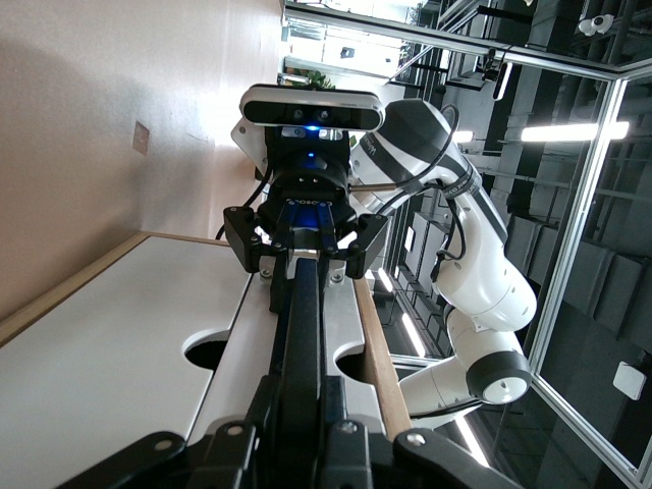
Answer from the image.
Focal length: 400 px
Prompt: Which is farther from the spot the photo was taken from, the point at (450, 143) or the point at (575, 220)? Reply in plain English.
Response: Between the point at (450, 143) and the point at (575, 220), the one lying at greater depth is the point at (575, 220).

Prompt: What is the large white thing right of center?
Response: It is a jointed robot arm.

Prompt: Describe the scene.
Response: A white and grey robot arm holding a black gripper and a camera reaches toward another black gripper in the foreground. White boards with wooden edges are beside them, and a metal frame surrounds the area. The view is turned sideways, with bright ceiling lights and a dark industrial ceiling on the right.

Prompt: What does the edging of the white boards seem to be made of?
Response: It seems to be made of wood.

